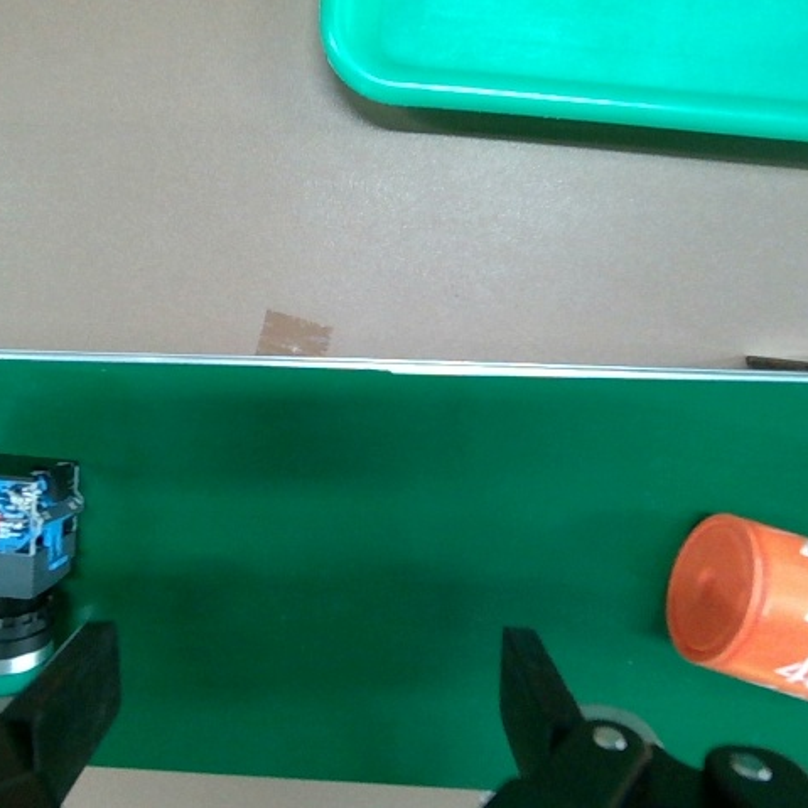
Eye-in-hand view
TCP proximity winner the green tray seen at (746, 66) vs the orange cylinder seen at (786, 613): The orange cylinder.
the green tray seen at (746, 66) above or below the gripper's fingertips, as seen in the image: Above.
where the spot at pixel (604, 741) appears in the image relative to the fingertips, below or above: Below.
